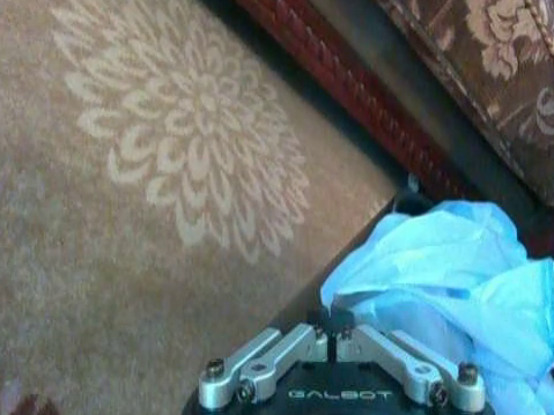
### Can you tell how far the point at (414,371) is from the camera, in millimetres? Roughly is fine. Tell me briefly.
About 125mm.

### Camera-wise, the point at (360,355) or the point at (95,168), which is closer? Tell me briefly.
Should be the point at (360,355).

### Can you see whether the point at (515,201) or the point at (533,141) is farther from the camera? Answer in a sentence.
My answer is the point at (515,201).

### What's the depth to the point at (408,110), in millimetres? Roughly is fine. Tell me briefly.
Roughly 844mm from the viewpoint.

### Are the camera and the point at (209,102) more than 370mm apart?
Yep.

